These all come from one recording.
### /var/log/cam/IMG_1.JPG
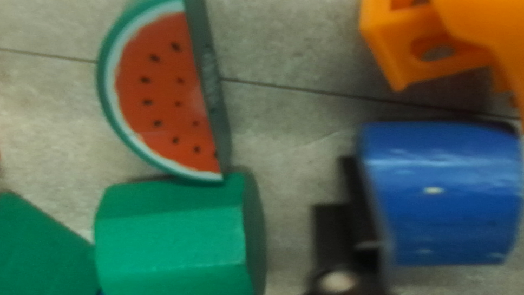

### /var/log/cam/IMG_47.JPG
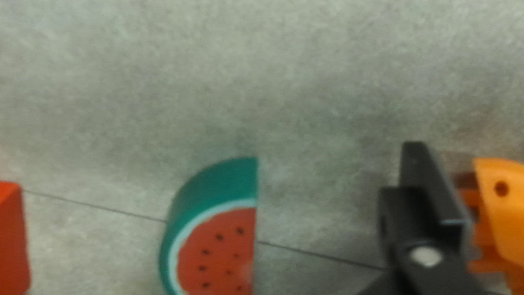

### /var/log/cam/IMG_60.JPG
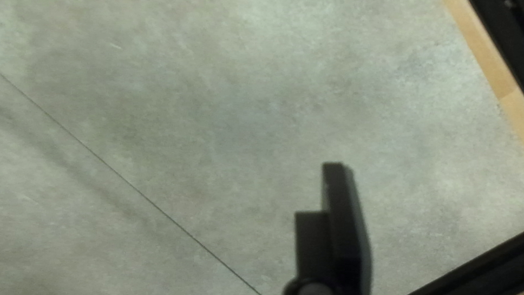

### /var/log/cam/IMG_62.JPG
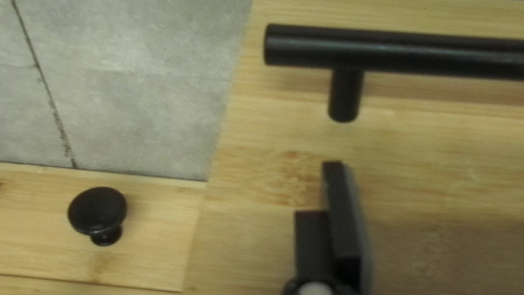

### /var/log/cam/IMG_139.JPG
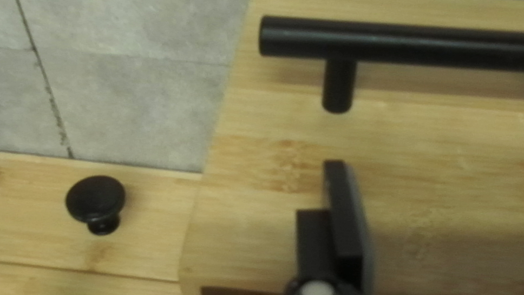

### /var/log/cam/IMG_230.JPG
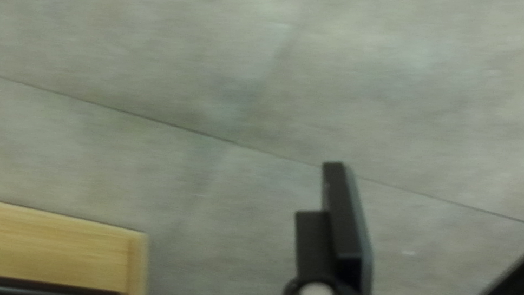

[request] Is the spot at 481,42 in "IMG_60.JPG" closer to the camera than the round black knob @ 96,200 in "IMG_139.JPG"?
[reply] yes
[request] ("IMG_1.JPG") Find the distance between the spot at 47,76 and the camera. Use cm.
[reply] 16.2 centimeters
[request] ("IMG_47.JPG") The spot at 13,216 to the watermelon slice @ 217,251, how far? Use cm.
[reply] 6.0 centimeters
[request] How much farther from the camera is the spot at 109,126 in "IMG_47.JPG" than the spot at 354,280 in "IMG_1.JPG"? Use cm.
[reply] 5.3 centimeters
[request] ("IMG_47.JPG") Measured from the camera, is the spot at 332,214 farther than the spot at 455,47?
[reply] yes
